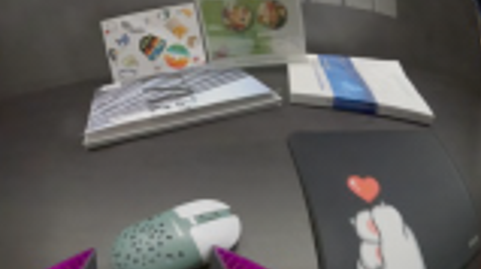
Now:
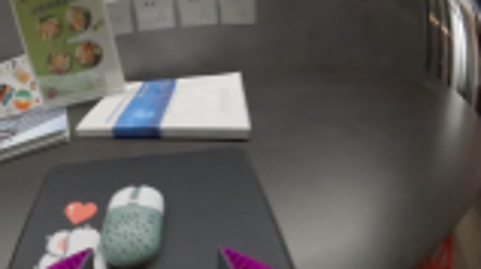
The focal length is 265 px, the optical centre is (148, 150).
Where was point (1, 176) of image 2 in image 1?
[208, 143]
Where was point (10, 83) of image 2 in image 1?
[161, 35]
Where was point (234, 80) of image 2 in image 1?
[396, 67]
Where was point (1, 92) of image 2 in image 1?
[148, 44]
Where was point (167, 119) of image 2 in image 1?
[377, 95]
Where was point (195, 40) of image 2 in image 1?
[355, 22]
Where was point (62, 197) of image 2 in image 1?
[332, 171]
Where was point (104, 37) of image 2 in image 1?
out of view
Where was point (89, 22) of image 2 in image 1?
out of view
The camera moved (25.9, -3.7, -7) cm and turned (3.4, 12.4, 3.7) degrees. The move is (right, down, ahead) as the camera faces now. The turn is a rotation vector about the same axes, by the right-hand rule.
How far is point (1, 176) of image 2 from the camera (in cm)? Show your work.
Match in image 1: (208, 143)
Lens distortion: too large to triangulate
Estimated depth ≈ 40.9 cm
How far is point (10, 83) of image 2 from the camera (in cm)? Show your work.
Match in image 1: (161, 35)
Lens distortion: too large to triangulate
Estimated depth ≈ 61.6 cm
